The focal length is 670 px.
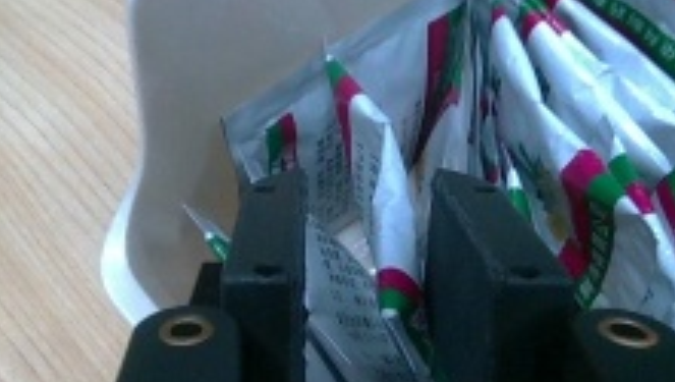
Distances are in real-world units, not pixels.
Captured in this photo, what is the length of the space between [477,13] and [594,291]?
72 millimetres

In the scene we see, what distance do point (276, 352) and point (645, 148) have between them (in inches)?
3.71

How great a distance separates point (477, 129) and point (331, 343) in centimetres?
7.3

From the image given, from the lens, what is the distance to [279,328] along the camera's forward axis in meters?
0.074

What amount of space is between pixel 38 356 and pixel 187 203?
7.1 centimetres

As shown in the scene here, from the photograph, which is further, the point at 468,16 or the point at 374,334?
the point at 468,16

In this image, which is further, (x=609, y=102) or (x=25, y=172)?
(x=25, y=172)

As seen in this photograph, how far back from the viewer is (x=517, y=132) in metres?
0.140

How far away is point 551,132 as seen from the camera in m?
0.134

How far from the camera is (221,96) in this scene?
0.410ft

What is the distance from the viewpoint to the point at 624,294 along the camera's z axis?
0.409ft

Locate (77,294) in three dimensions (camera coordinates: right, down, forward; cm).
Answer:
(-7.2, 2.9, 18.1)

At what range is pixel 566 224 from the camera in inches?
5.25

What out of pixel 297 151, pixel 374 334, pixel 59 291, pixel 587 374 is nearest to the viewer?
pixel 587 374

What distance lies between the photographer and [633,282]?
4.89 inches

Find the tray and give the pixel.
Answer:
[267,16]

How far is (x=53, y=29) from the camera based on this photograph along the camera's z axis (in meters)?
0.235

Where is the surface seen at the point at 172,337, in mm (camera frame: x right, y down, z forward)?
(-17, 15, 69)
